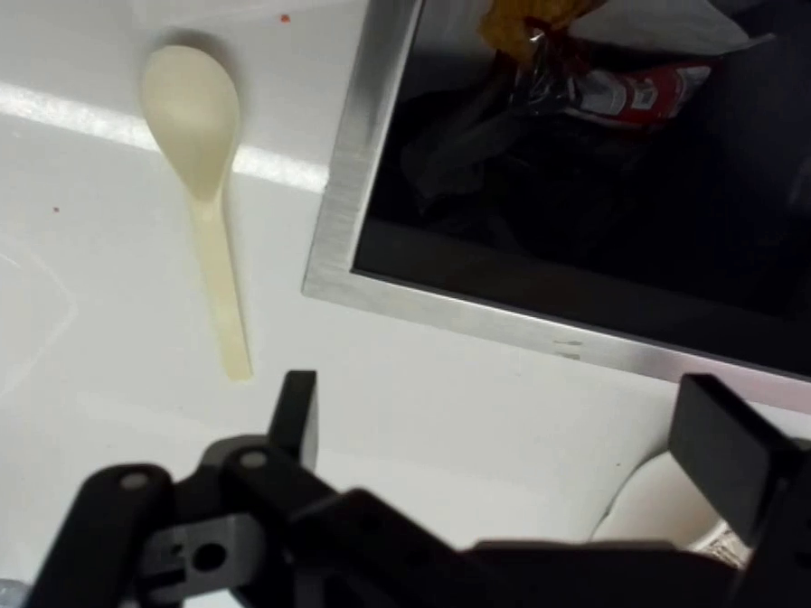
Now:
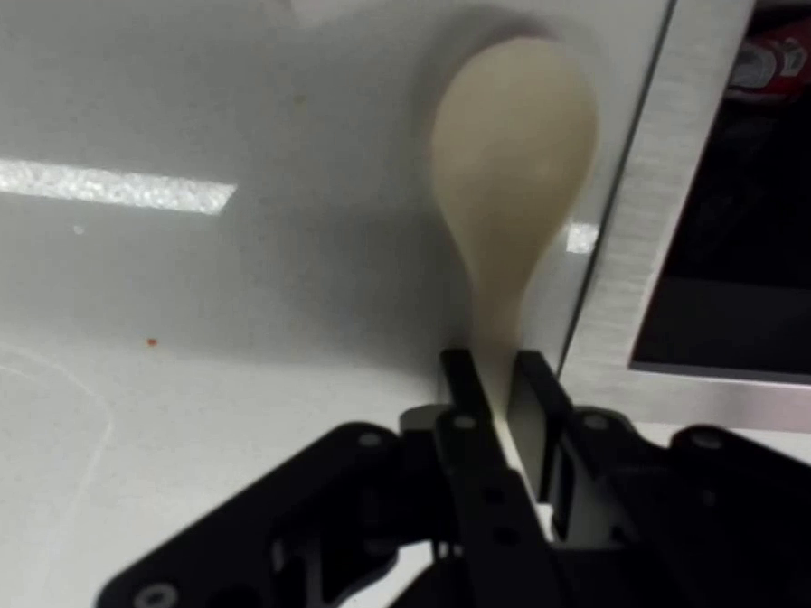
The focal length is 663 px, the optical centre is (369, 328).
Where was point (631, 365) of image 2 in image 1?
[352, 270]
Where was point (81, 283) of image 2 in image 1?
[18, 165]
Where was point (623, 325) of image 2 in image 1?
[343, 242]
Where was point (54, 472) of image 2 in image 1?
out of view
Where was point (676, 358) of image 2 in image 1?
[383, 270]
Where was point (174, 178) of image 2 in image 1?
[75, 111]
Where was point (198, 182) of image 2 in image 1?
[88, 116]
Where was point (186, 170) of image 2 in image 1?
[81, 108]
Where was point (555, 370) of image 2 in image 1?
[305, 266]
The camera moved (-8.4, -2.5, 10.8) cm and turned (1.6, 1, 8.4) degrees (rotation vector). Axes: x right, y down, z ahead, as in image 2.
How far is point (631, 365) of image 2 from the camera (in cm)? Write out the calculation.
Match in image 1: (352, 270)
Lens distortion: small
Corrected for the turn = (352, 270) rotated by (-1.6, -1, -8.4) degrees = (334, 292)
Shift in x = 334 - 631 = -297 px
Pixels from centre = 334 - 369 = -35 px
Depth = (focal length · move right - pixels from centre · move ahead) / shift = (663 · (-8.4) - (-35) · 10.8) / (-297) = (-5569.2 - (-378)) / (-297) = -5191.2 / (-297) = 17.5 cm
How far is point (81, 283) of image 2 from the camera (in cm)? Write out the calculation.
Match in image 1: (18, 165)
Lens distortion: small
Corrected for the turn = (18, 165) rotated by (-1.6, -1, -8.4) degrees = (-14, 237)
Shift in x = -14 - 81 = -95 px
Pixels from centre = -14 - 369 = -383 px
Depth = (focal length · move right - pixels from centre · move ahead) / shift = (663 · (-8.4) - (-383) · 10.8) / (-95) = (-5569.2 - (-4136.4)) / (-95) = -1432.8 / (-95) = 15.1 cm
